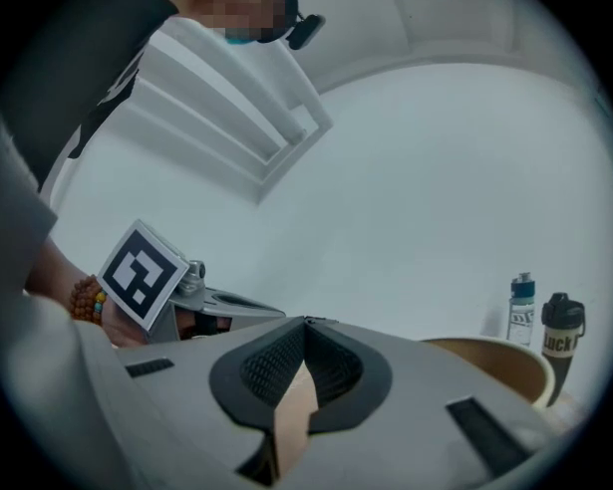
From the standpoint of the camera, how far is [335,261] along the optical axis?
0.567 m

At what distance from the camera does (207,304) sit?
11.8 centimetres

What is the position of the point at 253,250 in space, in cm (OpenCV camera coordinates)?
(-30.8, 3.2, 84.5)

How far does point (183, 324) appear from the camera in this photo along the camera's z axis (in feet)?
0.330

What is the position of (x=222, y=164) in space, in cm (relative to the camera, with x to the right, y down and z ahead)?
(-49.0, -47.0, 74.7)

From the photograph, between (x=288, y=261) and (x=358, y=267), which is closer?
(x=358, y=267)

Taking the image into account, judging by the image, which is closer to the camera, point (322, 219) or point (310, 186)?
point (322, 219)

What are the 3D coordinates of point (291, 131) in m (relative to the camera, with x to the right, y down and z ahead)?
(-0.092, -0.707, 0.803)

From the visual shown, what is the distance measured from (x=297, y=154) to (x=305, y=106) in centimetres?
28.7

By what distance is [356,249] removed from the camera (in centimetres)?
53.3

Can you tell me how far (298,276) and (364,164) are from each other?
57.0 centimetres

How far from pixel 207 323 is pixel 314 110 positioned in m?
0.971

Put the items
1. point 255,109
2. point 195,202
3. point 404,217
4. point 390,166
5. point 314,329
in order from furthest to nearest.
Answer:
point 255,109, point 195,202, point 390,166, point 404,217, point 314,329

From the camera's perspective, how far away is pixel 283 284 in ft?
2.221

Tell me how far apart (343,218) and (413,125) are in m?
0.564

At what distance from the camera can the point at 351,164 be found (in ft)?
2.051

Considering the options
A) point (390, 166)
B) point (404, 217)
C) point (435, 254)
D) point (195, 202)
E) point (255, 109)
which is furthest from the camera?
point (255, 109)

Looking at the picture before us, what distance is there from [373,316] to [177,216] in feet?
2.962

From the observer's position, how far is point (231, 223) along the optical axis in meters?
0.794

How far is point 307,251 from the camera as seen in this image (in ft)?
2.116

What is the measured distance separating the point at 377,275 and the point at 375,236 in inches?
5.37

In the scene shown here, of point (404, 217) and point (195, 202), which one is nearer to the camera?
point (404, 217)

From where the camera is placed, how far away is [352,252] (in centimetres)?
53.9
